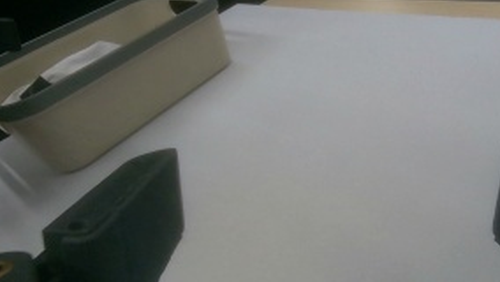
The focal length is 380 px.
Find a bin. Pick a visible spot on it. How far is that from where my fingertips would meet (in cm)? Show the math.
Where the fingertips would meet: pixel (332, 163), depth ≈ 11.2 cm
Bin: pixel (76, 118), depth ≈ 36.3 cm
Forward = object depth − fingertip depth = 36.3 − 11.2 = 25.1 cm
Right of the fingertips ≈ -22.4 cm
Down from the fingertips ≈ -2.7 cm
Total distance = √(forward² + right² + down²) = √(25.1² + (-22.4)² + (-2.7)²) = 33.7 cm
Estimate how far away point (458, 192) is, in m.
0.259
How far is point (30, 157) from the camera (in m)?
0.429
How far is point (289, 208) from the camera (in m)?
0.283
